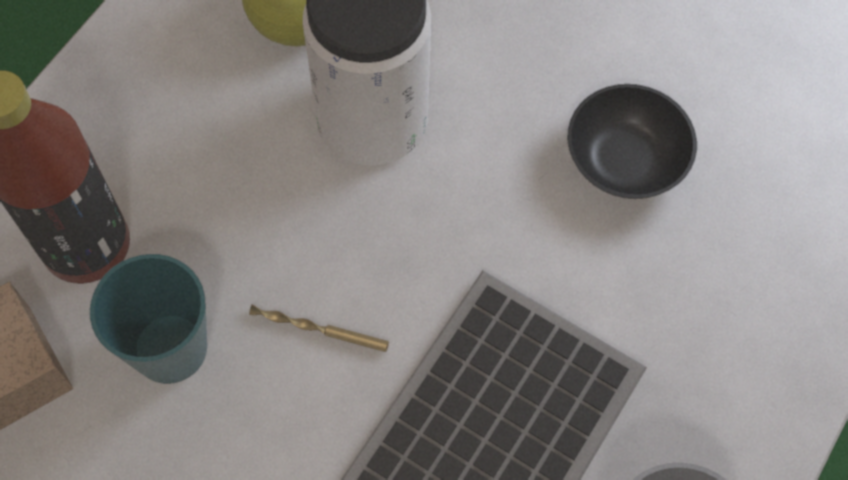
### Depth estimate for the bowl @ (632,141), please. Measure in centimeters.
Roughly 89.7 centimeters

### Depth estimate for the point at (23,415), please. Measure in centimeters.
Roughly 80.7 centimeters

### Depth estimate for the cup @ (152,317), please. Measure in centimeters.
Roughly 83.1 centimeters

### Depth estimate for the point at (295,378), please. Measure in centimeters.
Roughly 82.3 centimeters

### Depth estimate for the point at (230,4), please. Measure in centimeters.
Roughly 94.5 centimeters

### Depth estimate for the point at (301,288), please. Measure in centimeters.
Roughly 85.0 centimeters

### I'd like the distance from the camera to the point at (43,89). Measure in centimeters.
Roughly 91.2 centimeters

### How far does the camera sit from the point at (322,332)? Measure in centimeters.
Roughly 83.0 centimeters

